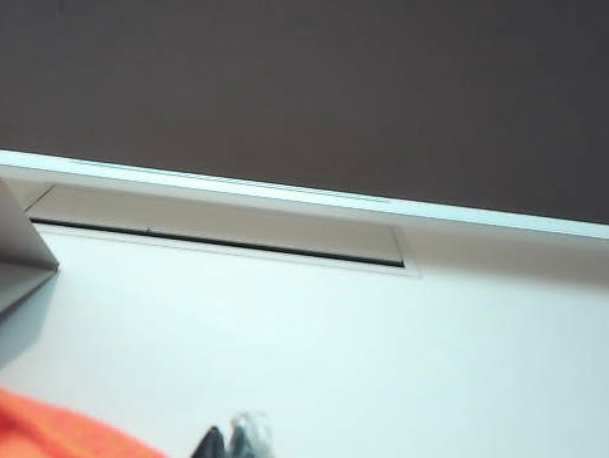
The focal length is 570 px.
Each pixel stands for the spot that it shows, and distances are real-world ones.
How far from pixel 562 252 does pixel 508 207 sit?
2.91 inches

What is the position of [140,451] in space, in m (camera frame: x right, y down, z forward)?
(-0.070, 0.095, 0.246)

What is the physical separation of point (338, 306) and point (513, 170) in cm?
29.4

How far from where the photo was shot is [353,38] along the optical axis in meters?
0.574

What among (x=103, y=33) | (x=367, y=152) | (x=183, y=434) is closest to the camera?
(x=183, y=434)

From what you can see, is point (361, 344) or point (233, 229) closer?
point (361, 344)

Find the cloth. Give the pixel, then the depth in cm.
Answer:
(14, 457), 22.7 cm

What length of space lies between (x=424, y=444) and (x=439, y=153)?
14.26 inches

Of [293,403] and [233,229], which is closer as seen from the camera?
[293,403]

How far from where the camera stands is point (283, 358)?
39.8 cm

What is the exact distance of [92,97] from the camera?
23.50 inches

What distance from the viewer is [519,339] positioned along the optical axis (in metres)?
0.464

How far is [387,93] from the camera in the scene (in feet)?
1.966

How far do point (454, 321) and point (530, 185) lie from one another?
0.822 ft

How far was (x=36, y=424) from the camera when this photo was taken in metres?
0.246

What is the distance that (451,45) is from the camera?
579 mm

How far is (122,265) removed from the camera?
0.480 metres

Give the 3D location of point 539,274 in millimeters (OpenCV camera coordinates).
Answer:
(232, 44, 577)
